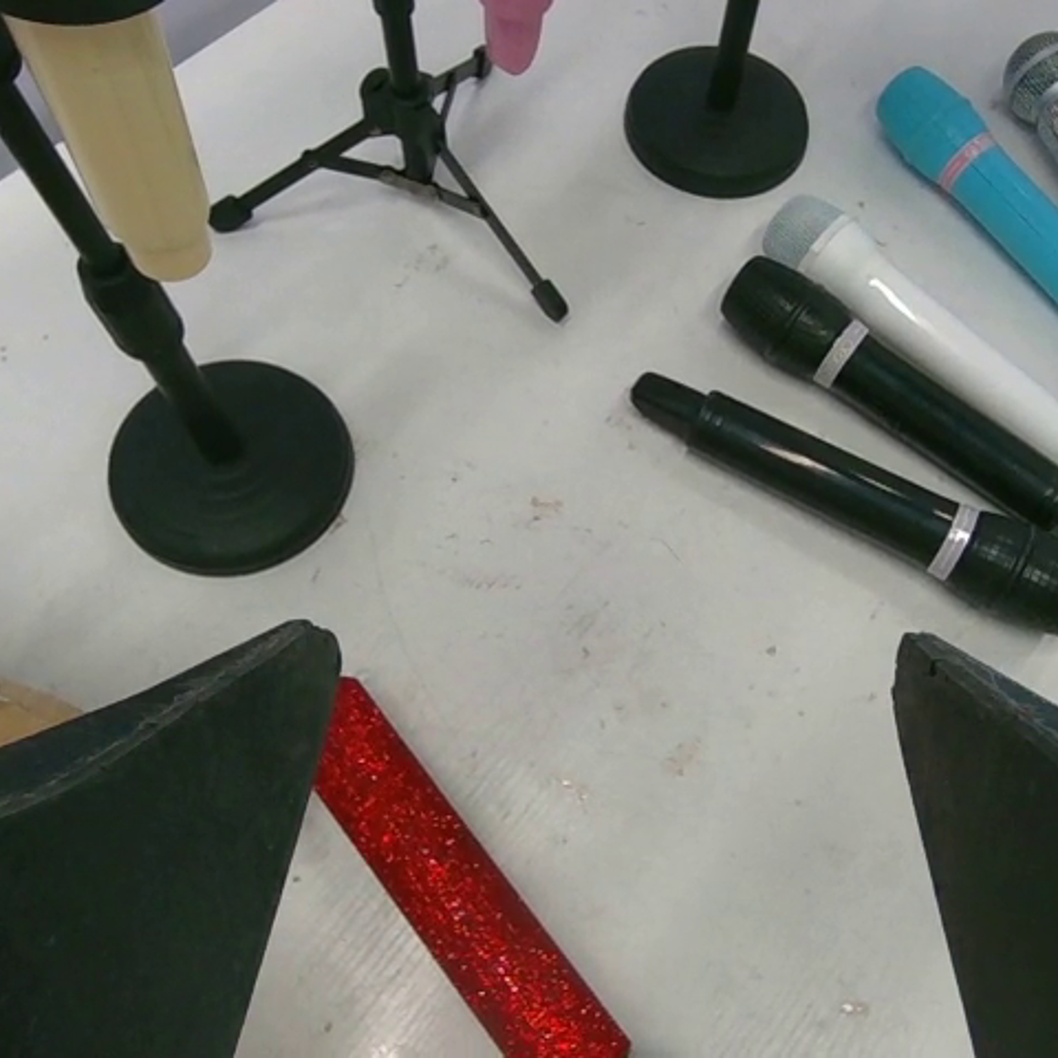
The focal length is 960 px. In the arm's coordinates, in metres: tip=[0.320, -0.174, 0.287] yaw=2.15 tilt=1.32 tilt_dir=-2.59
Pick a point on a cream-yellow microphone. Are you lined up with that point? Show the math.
Cream-yellow microphone: pixel (100, 65)
Spot straight below the gripper: (568, 859)
Offset right in the image: about -0.124 m
Offset up in the image: about 0.149 m
Image right, in the arm's axes = (cos(yaw), sin(yaw)) = (cos(2.15), sin(2.15)) = (-0.547, 0.837)
Image up, in the arm's axes = (-sin(yaw), cos(yaw)) = (-0.837, -0.547)
Move = offset right * image right + offset up * image up = -0.124 * (-0.547, 0.837) + 0.149 * (-0.837, -0.547) = (-0.057, -0.185) m
Target = tip + move = (0.320, -0.174) + (-0.057, -0.185) = (0.263, -0.359) m
Distance to move = sqrt((-0.057)^2 + (-0.185)^2) = 0.194 m
Lined up (within 0.02 m)? 0.194 >= 0.02, so no
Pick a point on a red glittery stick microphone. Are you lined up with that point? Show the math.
Red glittery stick microphone: pixel (534, 1003)
Spot straight below the gripper: (568, 859)
Offset right in the image: about -0.012 m
Offset up in the image: about -0.054 m
Image right, in the arm's axes = (cos(yaw), sin(yaw)) = (cos(2.15), sin(2.15)) = (-0.547, 0.837)
Image up, in the arm's axes = (-sin(yaw), cos(yaw)) = (-0.837, -0.547)
Move = offset right * image right + offset up * image up = -0.012 * (-0.547, 0.837) + (-0.054) * (-0.837, -0.547) = (0.052, 0.019) m
Target = tip + move = (0.320, -0.174) + (0.052, 0.019) = (0.372, -0.155) m
Distance to move = sqrt(0.052^2 + 0.019^2) = 0.055 m
Lined up (within 0.02 m)? 0.055 >= 0.02, so no
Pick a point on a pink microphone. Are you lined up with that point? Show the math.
Pink microphone: pixel (514, 49)
Spot straight below the gripper: (568, 859)
Offset right in the image: about -0.038 m
Offset up in the image: about 0.301 m
Image right, in the arm's axes = (cos(yaw), sin(yaw)) = (cos(2.15), sin(2.15)) = (-0.547, 0.837)
Image up, in the arm's axes = (-sin(yaw), cos(yaw)) = (-0.837, -0.547)
Move = offset right * image right + offset up * image up = -0.038 * (-0.547, 0.837) + 0.301 * (-0.837, -0.547) = (-0.231, -0.196) m
Target = tip + move = (0.320, -0.174) + (-0.231, -0.196) = (0.089, -0.370) m
Distance to move = sqrt((-0.231)^2 + (-0.196)^2) = 0.303 m
Lined up (within 0.02 m)? 0.303 >= 0.02, so no
